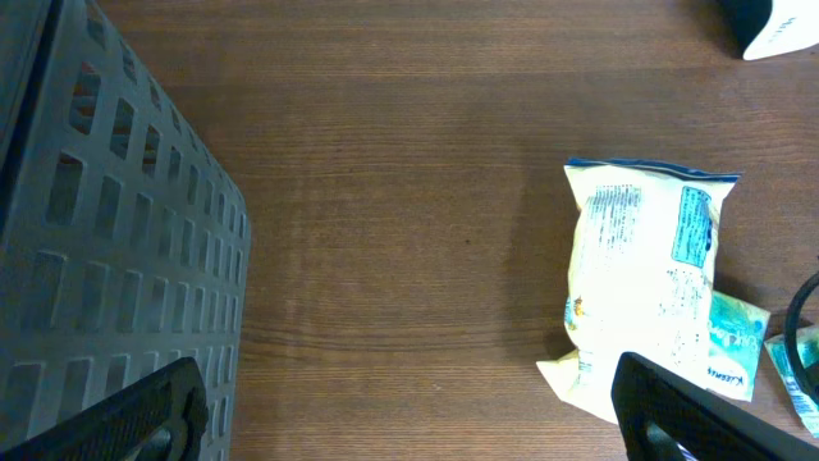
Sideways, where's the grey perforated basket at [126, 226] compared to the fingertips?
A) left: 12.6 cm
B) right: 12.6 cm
A)
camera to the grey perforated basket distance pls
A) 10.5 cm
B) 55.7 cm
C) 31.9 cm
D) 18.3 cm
D)
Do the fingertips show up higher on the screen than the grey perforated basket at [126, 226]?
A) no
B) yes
A)
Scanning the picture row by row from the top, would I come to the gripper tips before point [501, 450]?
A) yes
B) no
A)
